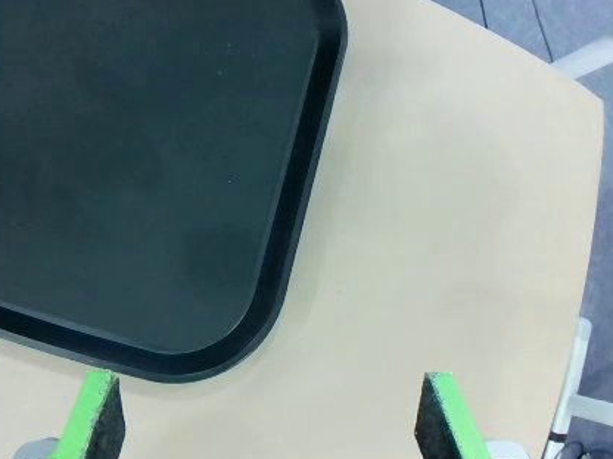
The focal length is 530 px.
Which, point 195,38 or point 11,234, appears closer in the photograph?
point 11,234

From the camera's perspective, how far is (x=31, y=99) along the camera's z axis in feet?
0.863

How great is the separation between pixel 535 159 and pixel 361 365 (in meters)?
0.193

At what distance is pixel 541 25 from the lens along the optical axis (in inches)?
57.42

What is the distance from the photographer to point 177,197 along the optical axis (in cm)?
28.3

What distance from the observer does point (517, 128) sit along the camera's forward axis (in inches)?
14.01

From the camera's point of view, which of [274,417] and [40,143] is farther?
[274,417]

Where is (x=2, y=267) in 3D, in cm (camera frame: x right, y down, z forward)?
(-16.3, 2.1, 25.3)

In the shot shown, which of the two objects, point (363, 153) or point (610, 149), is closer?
point (363, 153)

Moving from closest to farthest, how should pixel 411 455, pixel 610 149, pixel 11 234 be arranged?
1. pixel 11 234
2. pixel 411 455
3. pixel 610 149

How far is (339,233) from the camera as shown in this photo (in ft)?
1.023

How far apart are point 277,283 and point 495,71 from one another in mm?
220

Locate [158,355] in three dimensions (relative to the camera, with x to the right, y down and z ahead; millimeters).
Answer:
(-79, 68, 272)

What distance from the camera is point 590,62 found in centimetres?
73.6

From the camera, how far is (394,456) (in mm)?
312

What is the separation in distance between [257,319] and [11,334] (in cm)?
13.2

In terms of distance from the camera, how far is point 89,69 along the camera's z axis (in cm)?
27.3

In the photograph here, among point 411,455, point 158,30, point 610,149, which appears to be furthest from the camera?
point 610,149

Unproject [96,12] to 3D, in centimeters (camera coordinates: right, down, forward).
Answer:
(-12.2, -12.7, 27.6)

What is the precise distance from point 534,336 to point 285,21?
0.270m

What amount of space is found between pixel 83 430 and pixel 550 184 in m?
0.352

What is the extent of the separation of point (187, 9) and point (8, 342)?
0.217 m

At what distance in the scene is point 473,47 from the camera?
0.351m
